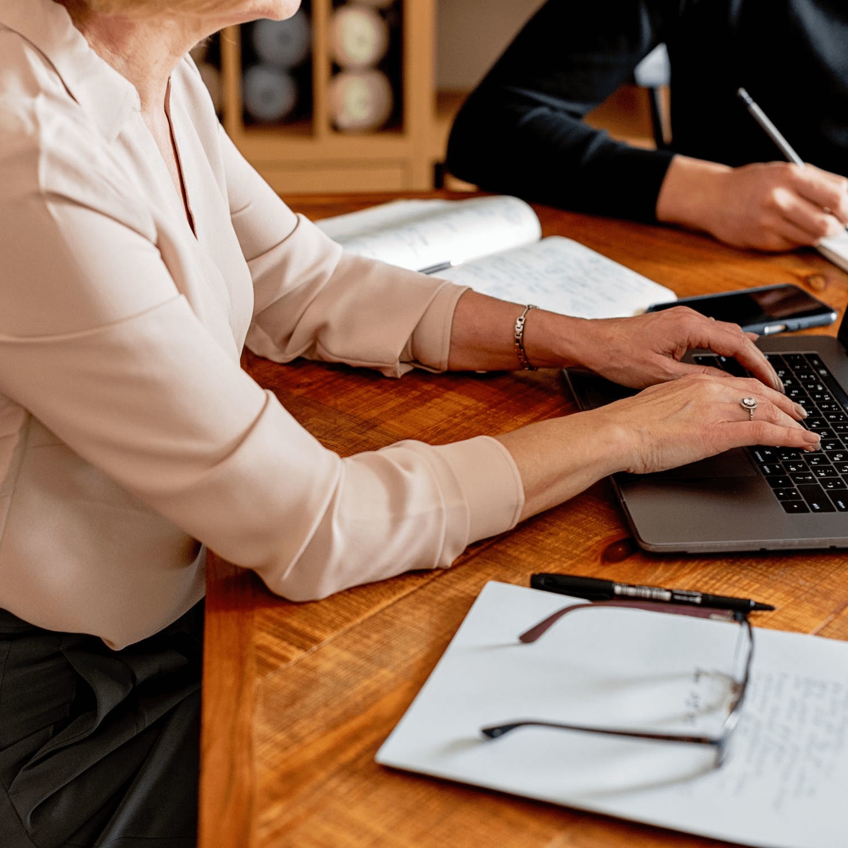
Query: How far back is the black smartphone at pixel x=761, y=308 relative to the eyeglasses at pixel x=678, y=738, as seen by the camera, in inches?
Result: 15.0in, approximately.
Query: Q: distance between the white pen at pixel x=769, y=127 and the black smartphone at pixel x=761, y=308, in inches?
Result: Best guess: 9.6in.
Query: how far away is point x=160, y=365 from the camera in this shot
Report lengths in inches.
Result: 33.8in, roughly.
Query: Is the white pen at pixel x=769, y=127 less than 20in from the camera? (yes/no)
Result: No.
